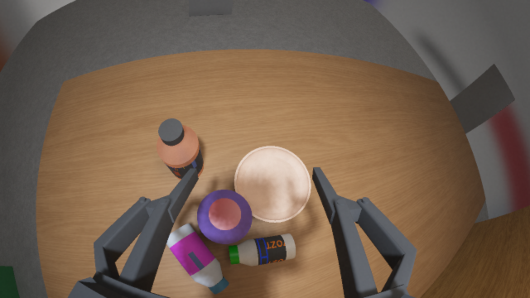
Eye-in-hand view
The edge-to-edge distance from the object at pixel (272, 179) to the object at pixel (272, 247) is 2.1 centimeters.
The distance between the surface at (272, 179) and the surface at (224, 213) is 17.7 centimeters.
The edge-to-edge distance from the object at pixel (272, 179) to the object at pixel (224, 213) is 0.4 centimeters.
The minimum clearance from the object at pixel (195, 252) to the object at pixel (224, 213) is 1.6 centimeters.
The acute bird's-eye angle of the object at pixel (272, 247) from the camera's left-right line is 8 deg.
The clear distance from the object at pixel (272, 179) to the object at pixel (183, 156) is 5.6 centimeters.
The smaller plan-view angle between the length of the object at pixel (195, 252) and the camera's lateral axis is 51 deg.
